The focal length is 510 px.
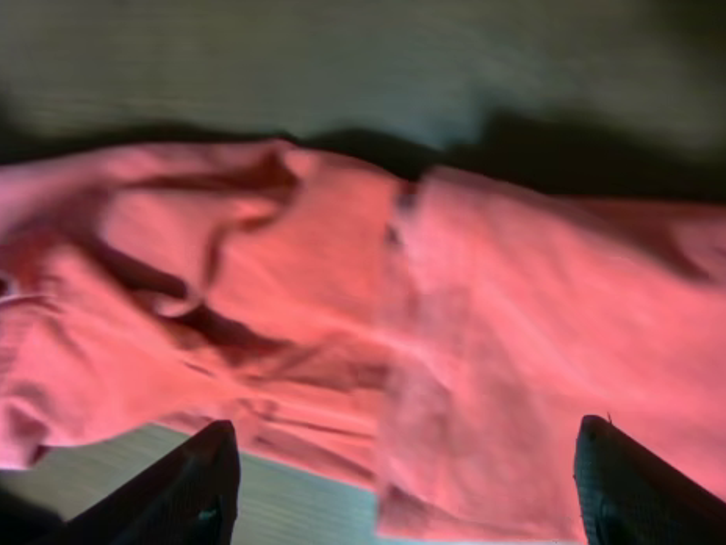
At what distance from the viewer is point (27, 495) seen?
0.396 metres

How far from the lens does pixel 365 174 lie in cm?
19.4

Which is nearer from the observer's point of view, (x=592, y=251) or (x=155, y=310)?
(x=592, y=251)

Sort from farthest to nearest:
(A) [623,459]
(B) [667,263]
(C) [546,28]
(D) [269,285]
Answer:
(D) [269,285], (C) [546,28], (B) [667,263], (A) [623,459]

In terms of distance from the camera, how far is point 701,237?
14.6cm

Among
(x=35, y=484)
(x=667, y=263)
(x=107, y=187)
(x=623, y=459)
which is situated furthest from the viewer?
(x=35, y=484)

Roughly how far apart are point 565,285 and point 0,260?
23.8 centimetres

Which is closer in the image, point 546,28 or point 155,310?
point 546,28

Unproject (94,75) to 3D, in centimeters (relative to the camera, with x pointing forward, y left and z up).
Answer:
(25.6, 12.9, 9.5)

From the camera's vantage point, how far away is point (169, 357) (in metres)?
0.235

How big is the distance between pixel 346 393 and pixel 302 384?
2.0 cm

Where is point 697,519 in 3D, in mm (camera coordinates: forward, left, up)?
(56, -39, -29)

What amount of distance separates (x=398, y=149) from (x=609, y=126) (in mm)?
80

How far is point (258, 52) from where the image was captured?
21.8cm

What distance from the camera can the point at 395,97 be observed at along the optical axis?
20.1cm

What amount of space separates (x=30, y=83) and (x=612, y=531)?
0.319 meters

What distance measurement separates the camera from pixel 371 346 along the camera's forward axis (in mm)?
219

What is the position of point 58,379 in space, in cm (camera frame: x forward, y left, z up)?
(25.7, 14.7, -5.2)

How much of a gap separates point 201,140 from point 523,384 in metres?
0.179

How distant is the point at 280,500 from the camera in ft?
0.961

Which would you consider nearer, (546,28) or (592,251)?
(592,251)

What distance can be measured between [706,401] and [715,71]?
0.108m

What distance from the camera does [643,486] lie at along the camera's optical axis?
2.60 inches
